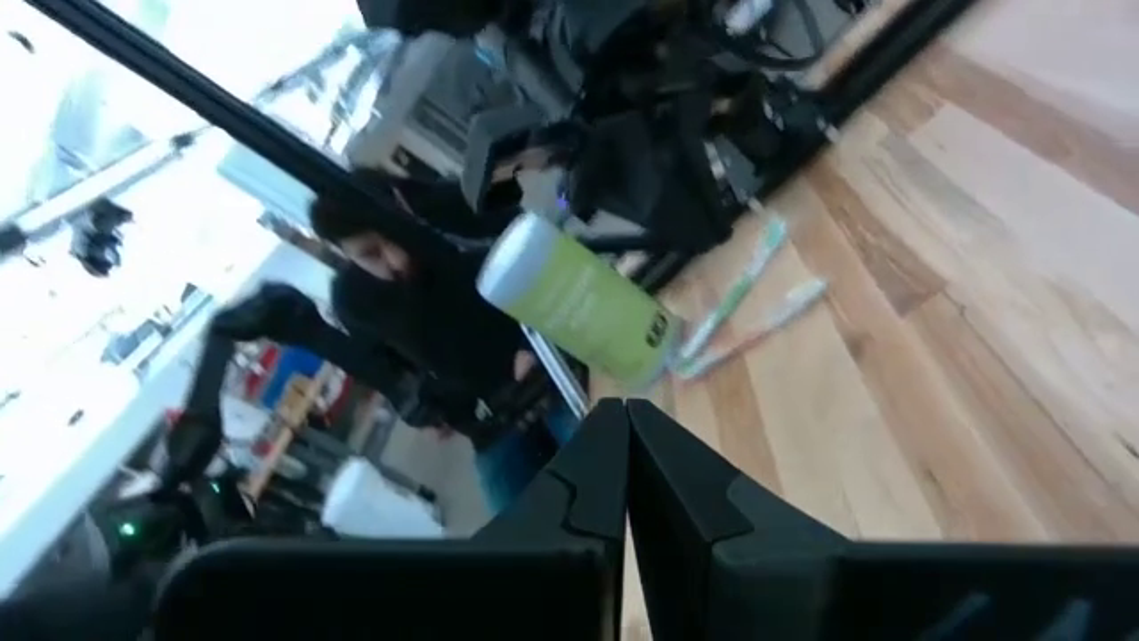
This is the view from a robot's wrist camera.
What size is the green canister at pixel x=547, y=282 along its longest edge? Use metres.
about 0.230 m

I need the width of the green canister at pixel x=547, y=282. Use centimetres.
about 10.1 cm

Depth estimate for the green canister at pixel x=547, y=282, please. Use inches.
about 23.1 in

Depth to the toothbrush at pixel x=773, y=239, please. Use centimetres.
about 61.0 cm

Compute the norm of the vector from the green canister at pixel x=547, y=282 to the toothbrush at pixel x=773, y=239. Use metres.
about 0.243 m

